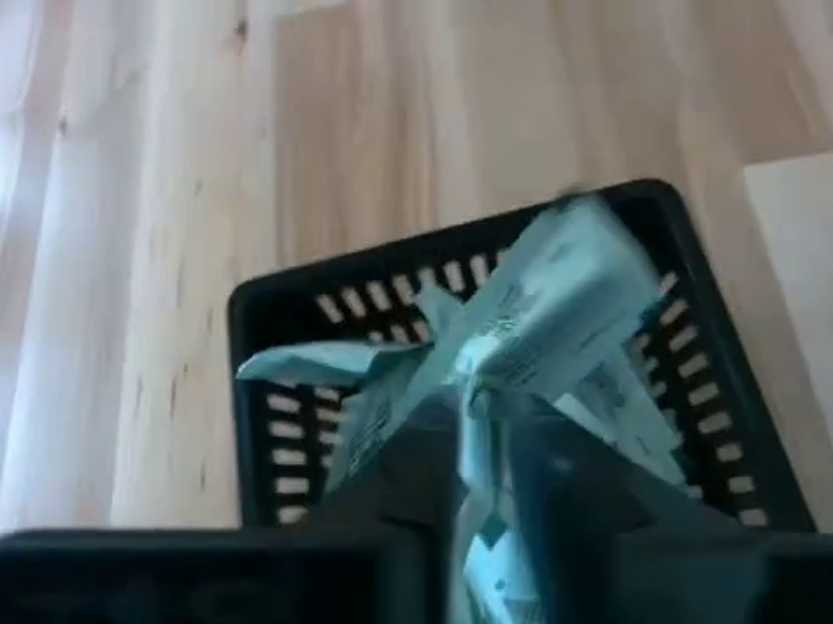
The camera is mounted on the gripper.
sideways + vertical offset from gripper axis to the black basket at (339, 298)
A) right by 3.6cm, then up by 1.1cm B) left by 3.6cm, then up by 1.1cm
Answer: B
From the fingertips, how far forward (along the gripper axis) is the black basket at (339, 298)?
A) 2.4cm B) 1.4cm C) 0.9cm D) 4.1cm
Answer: D
